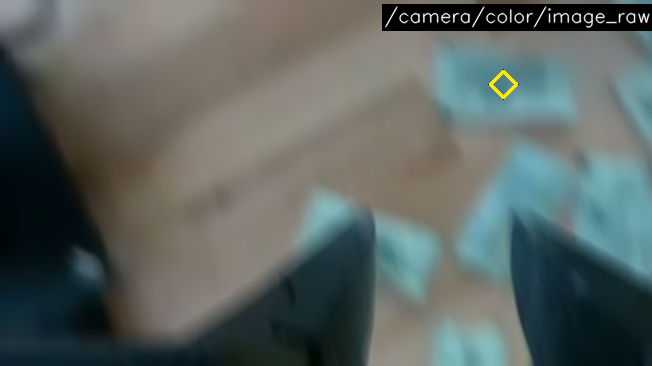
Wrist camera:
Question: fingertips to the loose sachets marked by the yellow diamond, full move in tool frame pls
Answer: 0.037m right; 0.004m up; 0.140m forward

